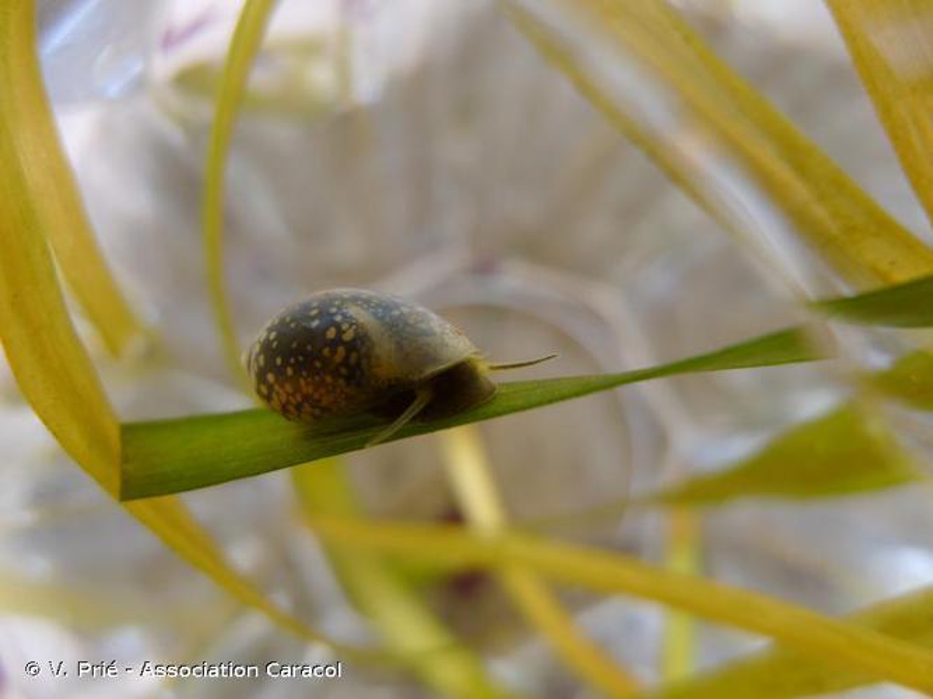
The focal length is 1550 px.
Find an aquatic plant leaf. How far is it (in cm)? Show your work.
Position in the image: (294, 445)
Opposite edges: (126, 467), (820, 350)
Span in the image = sqrt((820 - 126)^2 + (467 - 350)^2) = 704 px
Physical span: about 2.4 cm
Distance = focal length * physical span / span in the image = 1550 * 2.4 / 704 = 5.3 cm
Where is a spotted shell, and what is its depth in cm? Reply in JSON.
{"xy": [364, 359], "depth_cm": 5.4}
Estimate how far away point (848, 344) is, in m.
0.055
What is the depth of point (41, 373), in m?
0.051
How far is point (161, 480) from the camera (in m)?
0.051
